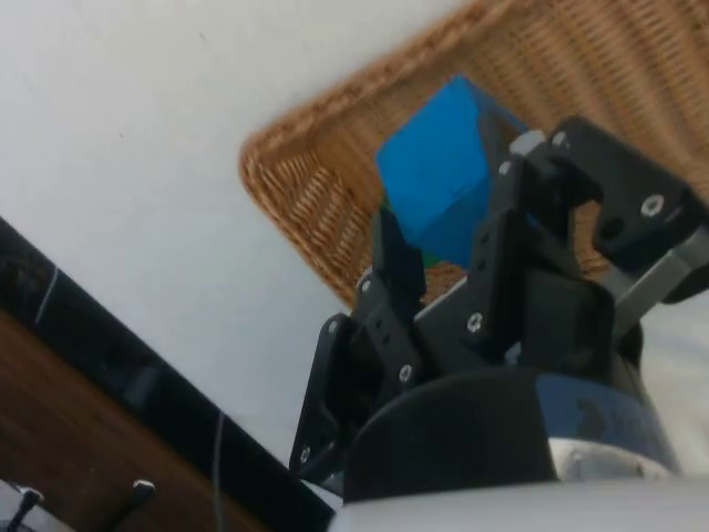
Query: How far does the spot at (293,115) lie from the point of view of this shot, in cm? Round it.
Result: Approximately 38 cm
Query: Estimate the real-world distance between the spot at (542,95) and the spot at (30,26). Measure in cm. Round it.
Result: Approximately 34 cm
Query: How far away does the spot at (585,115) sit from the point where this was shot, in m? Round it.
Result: Approximately 0.39 m
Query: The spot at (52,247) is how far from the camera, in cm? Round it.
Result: Approximately 61 cm
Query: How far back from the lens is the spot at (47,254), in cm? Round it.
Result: Approximately 62 cm
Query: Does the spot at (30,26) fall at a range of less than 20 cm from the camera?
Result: No
